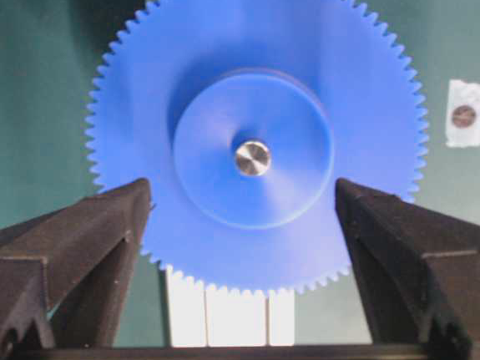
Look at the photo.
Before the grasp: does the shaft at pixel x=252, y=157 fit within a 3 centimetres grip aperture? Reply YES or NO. YES
